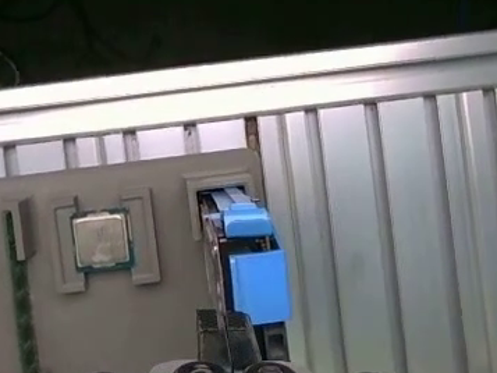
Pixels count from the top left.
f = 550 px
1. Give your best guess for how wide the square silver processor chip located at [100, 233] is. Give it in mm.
34
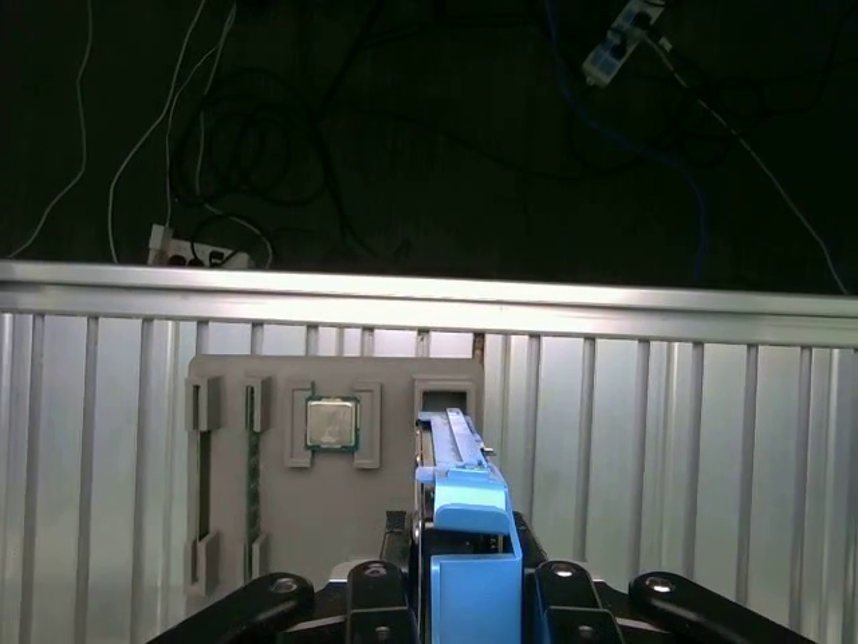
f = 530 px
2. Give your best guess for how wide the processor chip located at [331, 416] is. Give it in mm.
34
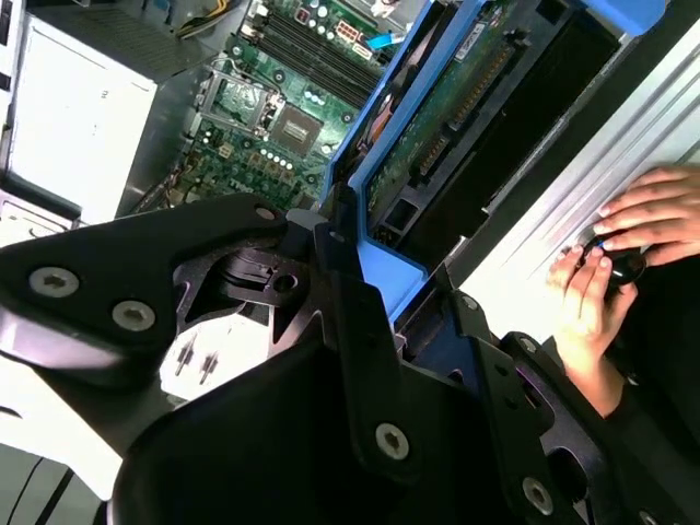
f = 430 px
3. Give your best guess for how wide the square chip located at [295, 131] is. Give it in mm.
40
